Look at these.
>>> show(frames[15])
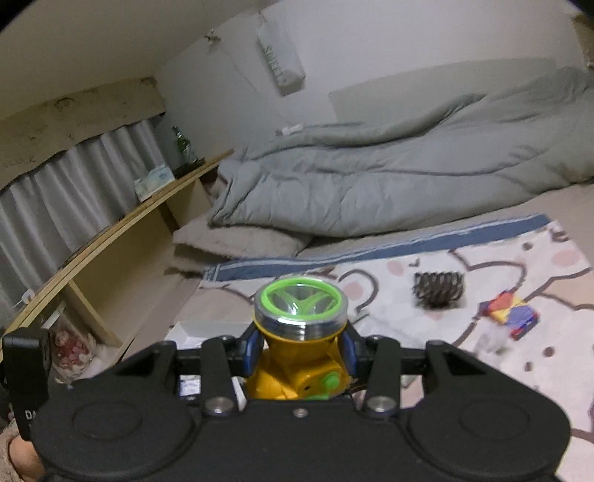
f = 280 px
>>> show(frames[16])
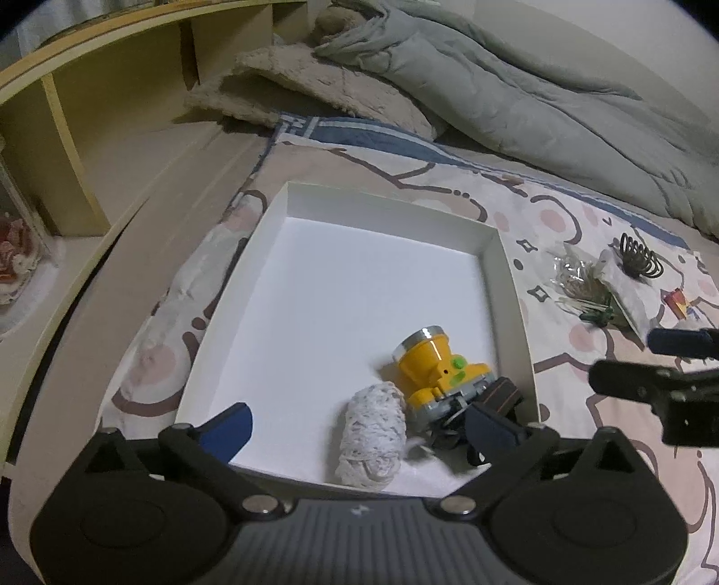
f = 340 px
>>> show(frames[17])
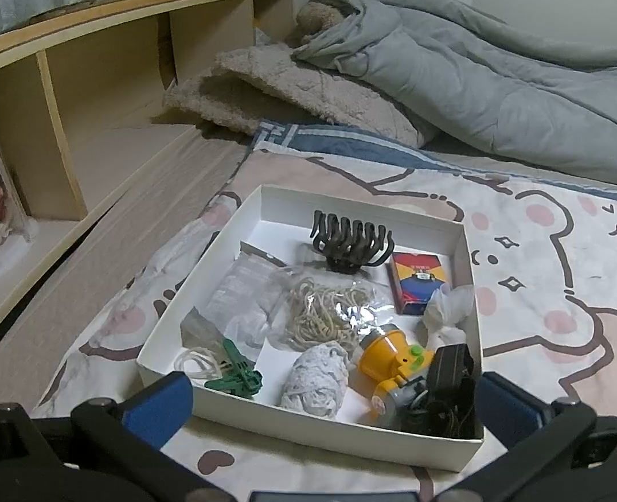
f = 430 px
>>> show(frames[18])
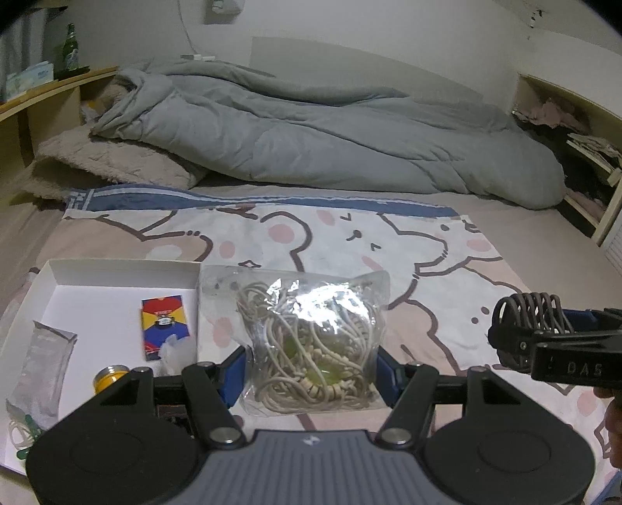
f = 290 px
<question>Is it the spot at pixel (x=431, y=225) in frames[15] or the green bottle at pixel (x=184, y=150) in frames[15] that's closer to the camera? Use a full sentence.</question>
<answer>Checking the spot at pixel (x=431, y=225) in frames[15] against the green bottle at pixel (x=184, y=150) in frames[15], the one with less depth is the spot at pixel (x=431, y=225) in frames[15].</answer>
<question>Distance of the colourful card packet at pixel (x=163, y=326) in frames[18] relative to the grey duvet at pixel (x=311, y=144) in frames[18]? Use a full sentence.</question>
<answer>The Euclidean distance from the grey duvet at pixel (x=311, y=144) in frames[18] to the colourful card packet at pixel (x=163, y=326) in frames[18] measures 23.3 inches.</answer>
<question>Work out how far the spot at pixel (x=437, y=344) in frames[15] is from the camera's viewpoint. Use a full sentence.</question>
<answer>The estimated depth of the spot at pixel (x=437, y=344) in frames[15] from the camera is 3.4 inches.</answer>
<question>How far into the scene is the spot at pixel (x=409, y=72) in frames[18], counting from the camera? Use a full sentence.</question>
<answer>Seen from the camera, the spot at pixel (x=409, y=72) in frames[18] lies at a depth of 38.9 inches.</answer>
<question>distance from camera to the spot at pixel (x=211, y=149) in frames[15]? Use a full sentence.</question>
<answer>The z-distance from the camera to the spot at pixel (x=211, y=149) in frames[15] is 53.2 inches.</answer>
